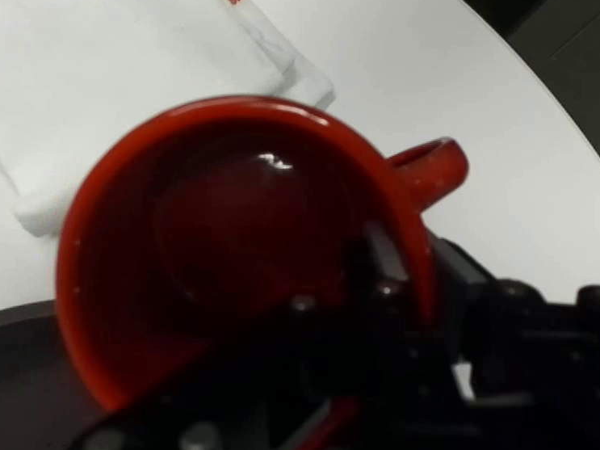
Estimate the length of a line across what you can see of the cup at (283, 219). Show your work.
Real size ≈ 12.6 cm
Edge pixels: (56, 282), (467, 169)
Apparent size = √((467 - 56)² + (282 - 169)²) = 426 px
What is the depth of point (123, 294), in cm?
18.2
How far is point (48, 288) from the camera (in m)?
0.305
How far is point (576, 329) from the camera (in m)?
0.114
